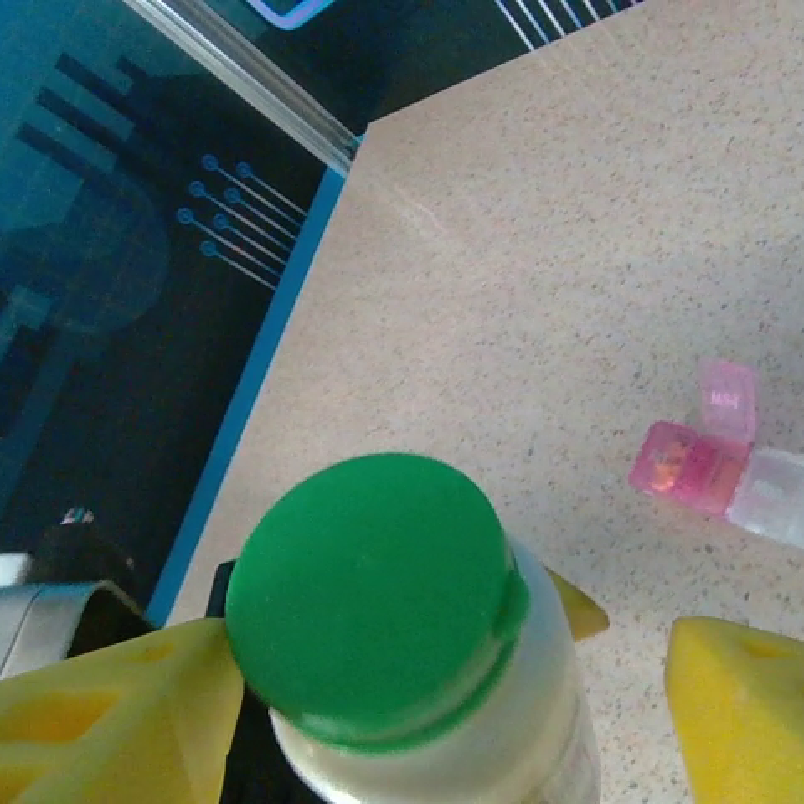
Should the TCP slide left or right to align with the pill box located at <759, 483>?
right

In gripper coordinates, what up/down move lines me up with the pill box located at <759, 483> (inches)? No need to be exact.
4 down

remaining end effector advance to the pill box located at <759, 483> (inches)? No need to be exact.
8

